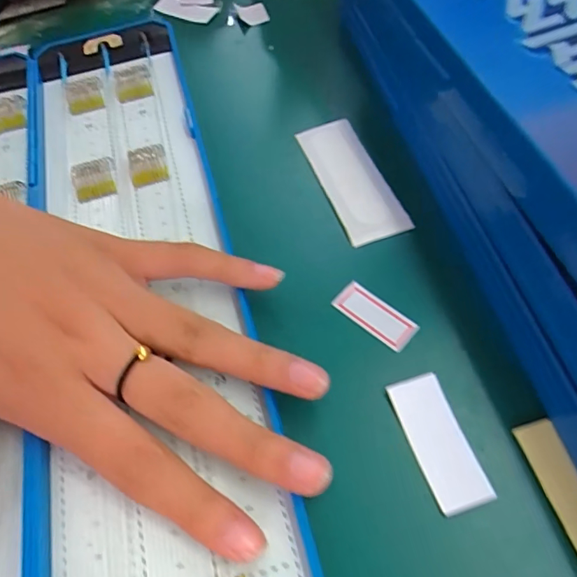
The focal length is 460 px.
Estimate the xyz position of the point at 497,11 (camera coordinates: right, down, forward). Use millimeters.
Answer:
(80, -106, 177)

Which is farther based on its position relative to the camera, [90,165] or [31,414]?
[90,165]

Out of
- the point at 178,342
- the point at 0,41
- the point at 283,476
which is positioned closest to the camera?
the point at 283,476

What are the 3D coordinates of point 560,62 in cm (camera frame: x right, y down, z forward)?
(9.3, -7.7, 15.8)

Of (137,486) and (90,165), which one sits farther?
(90,165)

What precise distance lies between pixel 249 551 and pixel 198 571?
0.02m

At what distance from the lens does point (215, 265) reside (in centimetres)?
18.9

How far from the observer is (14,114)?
278mm

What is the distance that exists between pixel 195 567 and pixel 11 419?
81 millimetres

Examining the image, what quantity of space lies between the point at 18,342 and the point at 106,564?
80mm

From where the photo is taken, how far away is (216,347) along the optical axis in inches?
6.68

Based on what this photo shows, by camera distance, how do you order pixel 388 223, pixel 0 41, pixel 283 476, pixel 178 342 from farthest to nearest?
pixel 0 41, pixel 388 223, pixel 178 342, pixel 283 476

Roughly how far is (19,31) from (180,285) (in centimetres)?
26.9

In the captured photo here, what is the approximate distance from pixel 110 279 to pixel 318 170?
0.12 m

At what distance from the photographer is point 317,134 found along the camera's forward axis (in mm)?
255

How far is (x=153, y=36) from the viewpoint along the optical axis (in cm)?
30.3

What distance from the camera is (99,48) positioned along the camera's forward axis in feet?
0.98

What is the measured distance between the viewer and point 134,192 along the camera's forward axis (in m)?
0.24

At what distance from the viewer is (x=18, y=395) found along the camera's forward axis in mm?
160

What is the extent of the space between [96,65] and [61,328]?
206 mm

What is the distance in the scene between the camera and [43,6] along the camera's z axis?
35.3 cm

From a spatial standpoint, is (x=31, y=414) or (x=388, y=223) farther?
(x=388, y=223)

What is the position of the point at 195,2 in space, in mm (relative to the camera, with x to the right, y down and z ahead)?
(-69, -211, 343)
